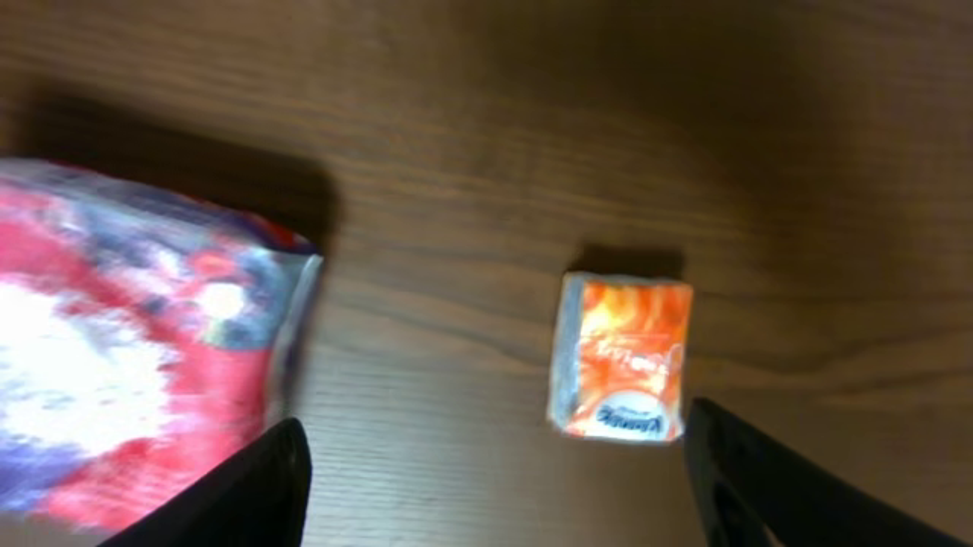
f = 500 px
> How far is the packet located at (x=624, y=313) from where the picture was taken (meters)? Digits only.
0.211
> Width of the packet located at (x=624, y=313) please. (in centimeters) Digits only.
5.5
